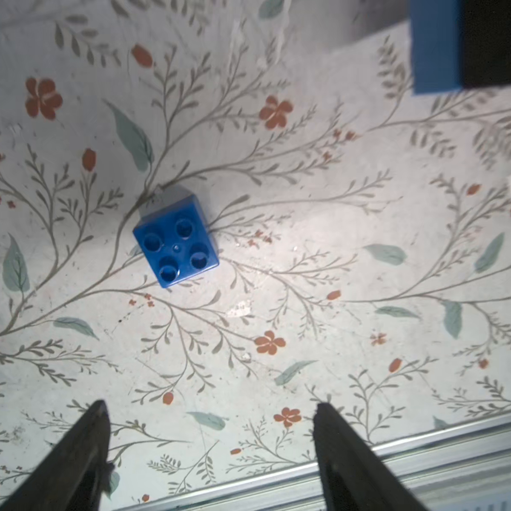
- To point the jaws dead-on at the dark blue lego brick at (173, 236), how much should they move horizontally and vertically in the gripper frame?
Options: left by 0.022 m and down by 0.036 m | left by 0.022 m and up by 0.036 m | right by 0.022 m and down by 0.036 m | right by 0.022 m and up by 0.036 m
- left by 0.022 m and up by 0.036 m
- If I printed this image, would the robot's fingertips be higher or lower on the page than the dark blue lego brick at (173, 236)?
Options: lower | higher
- lower
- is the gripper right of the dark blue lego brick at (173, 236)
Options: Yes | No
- Yes
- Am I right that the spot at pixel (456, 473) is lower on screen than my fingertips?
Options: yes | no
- yes
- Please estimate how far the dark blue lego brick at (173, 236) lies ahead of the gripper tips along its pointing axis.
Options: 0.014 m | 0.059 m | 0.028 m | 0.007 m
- 0.059 m
